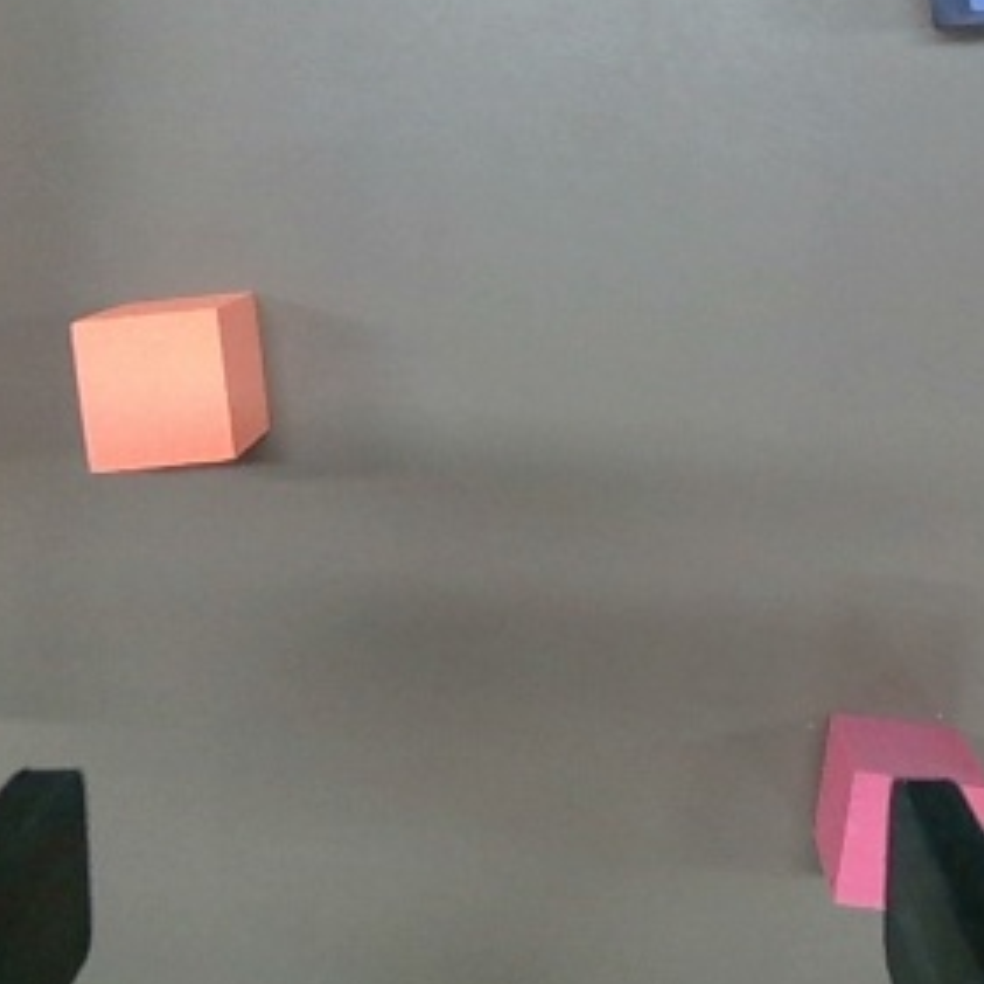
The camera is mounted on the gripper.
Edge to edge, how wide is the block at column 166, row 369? 73mm
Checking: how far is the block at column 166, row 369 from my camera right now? 539mm
